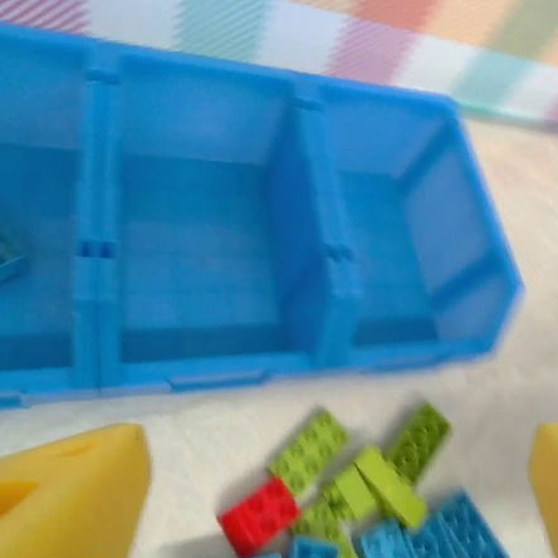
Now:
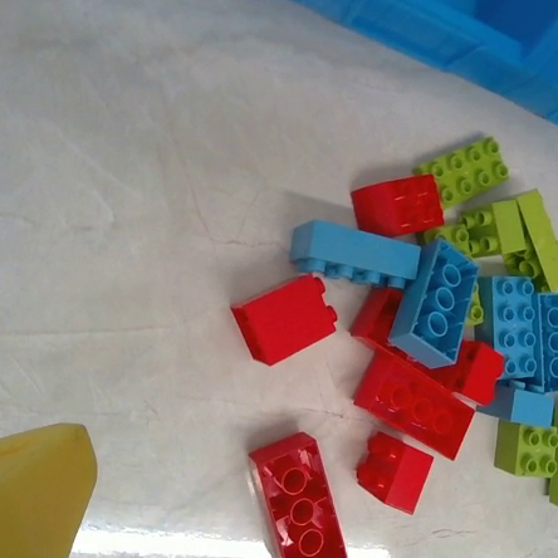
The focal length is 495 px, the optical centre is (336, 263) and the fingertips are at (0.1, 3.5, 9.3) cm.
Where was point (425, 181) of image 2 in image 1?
[274, 487]
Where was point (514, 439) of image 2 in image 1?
out of view
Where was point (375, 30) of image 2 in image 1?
[194, 386]
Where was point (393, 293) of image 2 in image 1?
out of view
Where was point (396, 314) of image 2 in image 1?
out of view
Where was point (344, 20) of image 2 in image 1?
[167, 391]
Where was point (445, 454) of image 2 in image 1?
out of view
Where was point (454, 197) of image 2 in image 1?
[306, 482]
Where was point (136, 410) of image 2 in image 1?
out of view
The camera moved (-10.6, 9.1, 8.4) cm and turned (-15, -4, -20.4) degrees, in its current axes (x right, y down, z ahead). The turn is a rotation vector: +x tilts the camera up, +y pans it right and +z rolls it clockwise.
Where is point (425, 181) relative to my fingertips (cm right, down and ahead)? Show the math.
Same point in image 1: (274, 487)
Lens distortion: small
With the camera's turn undone = (274, 487) rotated by (15, 4, 20.4) degrees = (265, 319)
Shift in x = 265 − 425 = -160 px
Pixels from centre = 265 − 336 = -71 px
Depth = (focal length × move right − pixels from centre × move ahead) ÷ shift = (495 × (-10.6) − (-71) × 8.4) ÷ (-160) = (-5247 − (-596.4)) ÷ (-160) = -4650.6 ÷ (-160) = 29.1 cm
Right of the camera = (x − centre x) × depth ÷ focal length = (425 − 336) × 29.1 ÷ 495 = 5.2 cm
Down from the camera = (y − centre y) × depth ÷ focal length = (181 − 263) × 29.1 ÷ 495 = -4.8 cm
From the fingertips = (right, down, depth) − fingertips = (5.2, -4.8, 29.1) − (0.1, 3.5, 9.3) = (5.1, -8.3, 19.8) cm
Would closing now pinch that exact spot? no
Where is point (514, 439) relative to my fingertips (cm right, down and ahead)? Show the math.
Same point in image 1: out of view, so can't triangulate
Estimated depth ≈ 30.5 cm
Right of the camera = (x − centre x) × depth ÷ focal length = (514 − 336) × 30.5 ÷ 495 = 11.0 cm
Down from the camera = (y − centre y) × depth ÷ focal length = (439 − 263) × 30.5 ÷ 495 = 10.8 cm
From the fingertips = (right, down, depth) − fingertips = (11.0, 10.8, 30.5) − (0.1, 3.5, 9.3) = (10.9, 7.3, 21.2) cm
Would closing now pinch that exact spot? no
